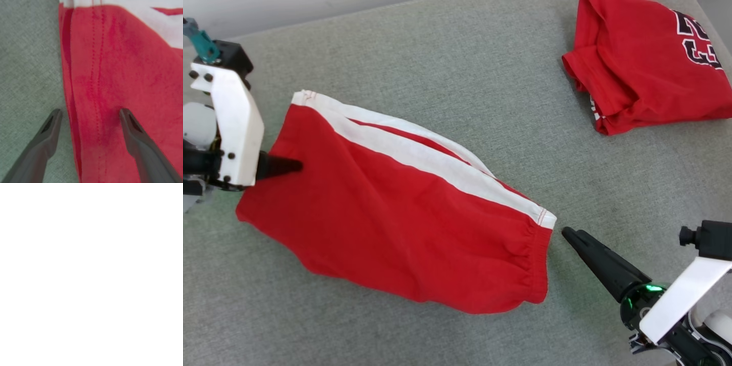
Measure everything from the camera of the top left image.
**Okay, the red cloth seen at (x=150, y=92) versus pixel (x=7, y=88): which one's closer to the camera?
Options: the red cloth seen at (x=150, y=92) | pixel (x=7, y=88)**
pixel (x=7, y=88)

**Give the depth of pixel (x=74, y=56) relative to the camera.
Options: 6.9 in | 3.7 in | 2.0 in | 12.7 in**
3.7 in

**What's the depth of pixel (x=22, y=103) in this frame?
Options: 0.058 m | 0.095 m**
0.095 m

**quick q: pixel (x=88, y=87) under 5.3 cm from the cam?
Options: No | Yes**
No

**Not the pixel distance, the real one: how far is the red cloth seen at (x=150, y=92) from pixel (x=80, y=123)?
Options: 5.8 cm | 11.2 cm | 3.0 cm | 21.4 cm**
5.8 cm

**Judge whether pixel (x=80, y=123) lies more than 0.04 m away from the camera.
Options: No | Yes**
Yes

